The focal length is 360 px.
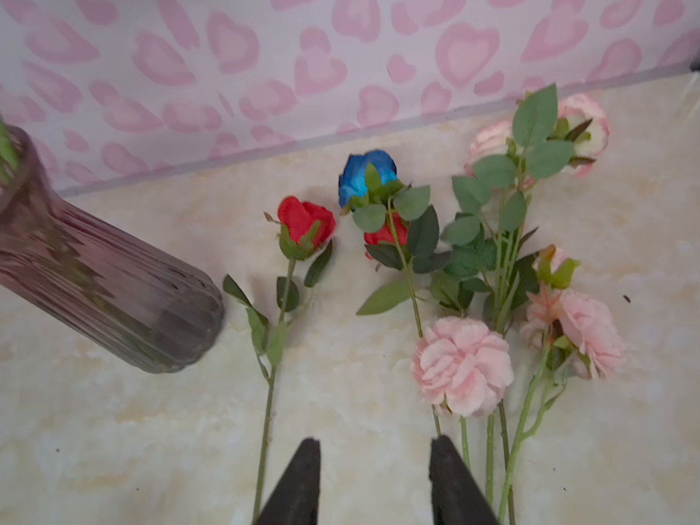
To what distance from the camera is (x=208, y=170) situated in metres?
0.500

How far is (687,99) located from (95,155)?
0.763 m

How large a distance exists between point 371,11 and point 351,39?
3.5 cm

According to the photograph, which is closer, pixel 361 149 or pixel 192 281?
pixel 192 281

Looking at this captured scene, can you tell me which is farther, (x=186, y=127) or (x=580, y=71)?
(x=186, y=127)

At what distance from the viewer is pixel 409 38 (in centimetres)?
39.5

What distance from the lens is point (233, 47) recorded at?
1.329ft

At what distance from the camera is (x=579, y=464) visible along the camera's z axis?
0.254m

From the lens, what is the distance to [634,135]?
14.44 inches

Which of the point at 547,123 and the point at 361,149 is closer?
the point at 547,123

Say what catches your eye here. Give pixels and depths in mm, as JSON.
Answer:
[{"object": "loose flowers", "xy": [477, 258], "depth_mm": 338}]

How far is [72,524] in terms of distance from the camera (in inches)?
12.88

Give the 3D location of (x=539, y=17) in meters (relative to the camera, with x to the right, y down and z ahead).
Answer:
(0.210, -0.254, 0.373)

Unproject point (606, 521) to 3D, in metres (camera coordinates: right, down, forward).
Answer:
(0.177, 0.167, 0.237)

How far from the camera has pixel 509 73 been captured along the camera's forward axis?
426 mm

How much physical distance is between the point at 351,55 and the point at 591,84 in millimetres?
308

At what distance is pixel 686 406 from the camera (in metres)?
0.252

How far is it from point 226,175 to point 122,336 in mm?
250
